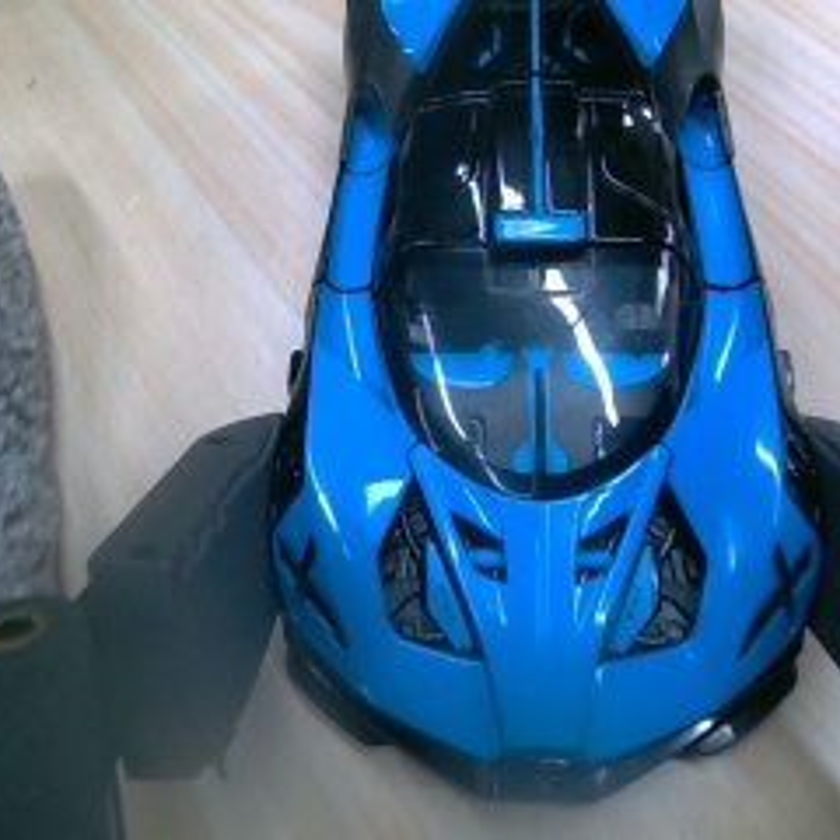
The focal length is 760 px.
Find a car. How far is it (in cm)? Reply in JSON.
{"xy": [544, 547], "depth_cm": 7.5}
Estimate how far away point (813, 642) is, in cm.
10.1
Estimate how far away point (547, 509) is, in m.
0.076
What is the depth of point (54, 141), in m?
0.160
